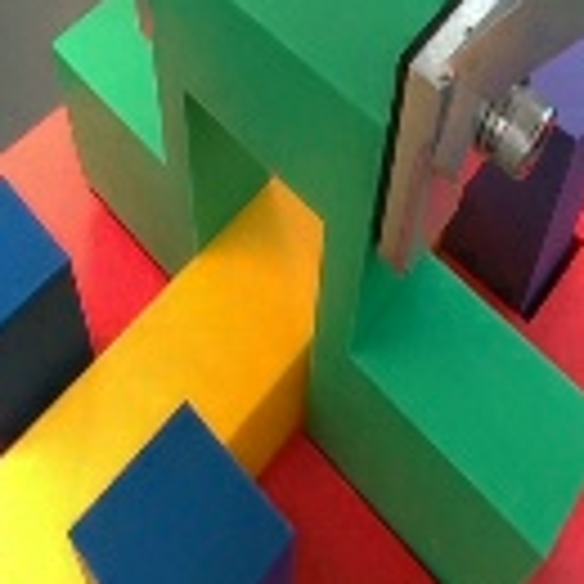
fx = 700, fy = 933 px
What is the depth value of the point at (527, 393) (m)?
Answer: 0.160 metres
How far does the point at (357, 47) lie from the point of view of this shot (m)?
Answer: 0.124 metres
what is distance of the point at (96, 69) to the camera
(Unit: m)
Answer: 0.196 metres
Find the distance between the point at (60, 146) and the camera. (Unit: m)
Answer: 0.250 metres
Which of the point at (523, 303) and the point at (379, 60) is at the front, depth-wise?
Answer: the point at (379, 60)
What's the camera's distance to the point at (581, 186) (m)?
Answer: 0.208 metres
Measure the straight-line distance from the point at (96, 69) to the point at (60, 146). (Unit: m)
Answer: 0.062 metres
